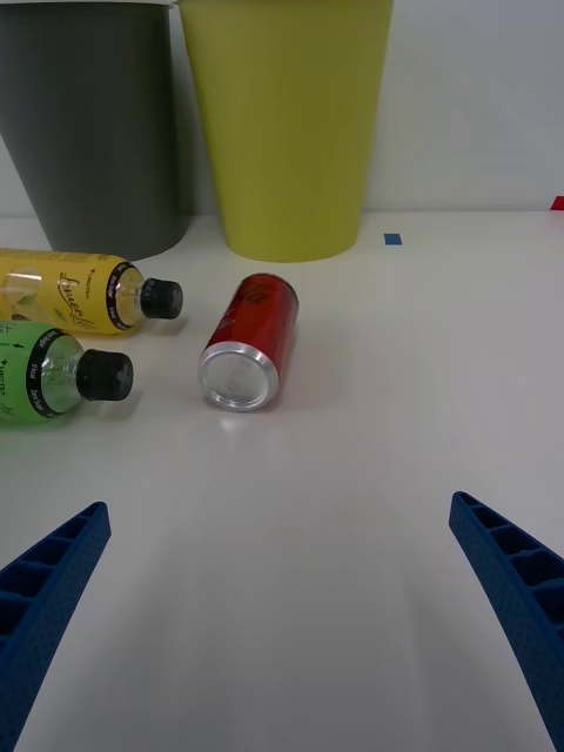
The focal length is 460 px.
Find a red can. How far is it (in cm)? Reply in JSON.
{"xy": [247, 356], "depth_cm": 27.2}
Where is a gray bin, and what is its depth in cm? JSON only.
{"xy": [88, 115], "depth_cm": 41.8}
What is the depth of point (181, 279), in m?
0.475
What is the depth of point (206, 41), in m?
0.385
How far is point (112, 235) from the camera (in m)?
0.497
